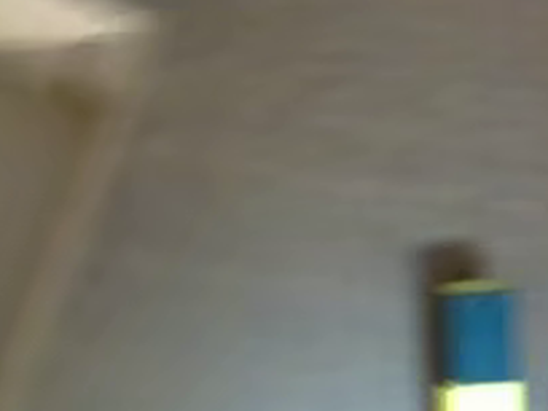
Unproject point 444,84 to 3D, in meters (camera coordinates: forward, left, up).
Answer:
(0.339, -0.060, 0.045)

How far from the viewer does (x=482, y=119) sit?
343 mm

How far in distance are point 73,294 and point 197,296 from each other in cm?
4.5

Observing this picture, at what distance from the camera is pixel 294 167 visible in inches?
12.99

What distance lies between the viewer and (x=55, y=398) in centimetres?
31.9

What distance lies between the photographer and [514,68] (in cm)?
34.4

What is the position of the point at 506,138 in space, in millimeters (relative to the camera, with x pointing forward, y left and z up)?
(346, -82, 25)

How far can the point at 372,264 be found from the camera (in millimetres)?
339

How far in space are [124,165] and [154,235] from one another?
28 millimetres

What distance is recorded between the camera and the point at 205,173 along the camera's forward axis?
323mm

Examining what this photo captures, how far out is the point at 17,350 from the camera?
9.18 inches

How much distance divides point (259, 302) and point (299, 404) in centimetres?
4.1

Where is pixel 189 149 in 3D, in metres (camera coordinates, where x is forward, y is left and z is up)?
(0.321, 0.031, 0.021)

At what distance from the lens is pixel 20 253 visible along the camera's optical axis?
0.804 feet

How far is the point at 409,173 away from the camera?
33.9cm

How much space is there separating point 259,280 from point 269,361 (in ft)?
0.099

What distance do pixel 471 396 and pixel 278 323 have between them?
0.229 feet

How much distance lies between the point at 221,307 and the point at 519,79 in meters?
0.137
